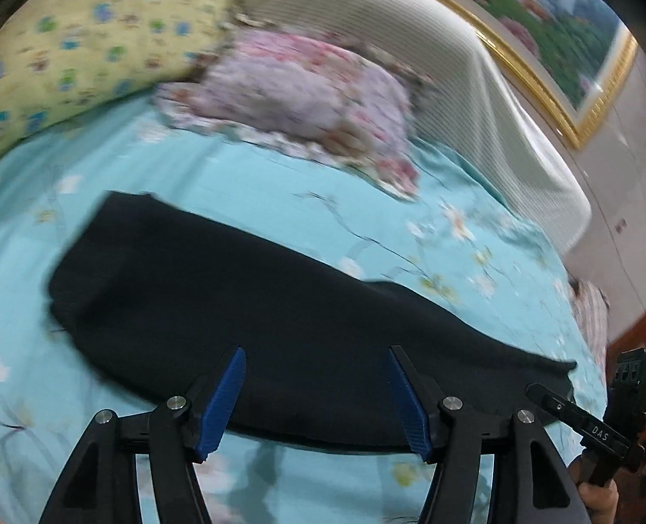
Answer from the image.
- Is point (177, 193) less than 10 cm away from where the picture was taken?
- no
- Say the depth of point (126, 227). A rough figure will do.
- around 16 cm
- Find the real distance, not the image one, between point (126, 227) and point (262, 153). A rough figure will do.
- around 24 cm
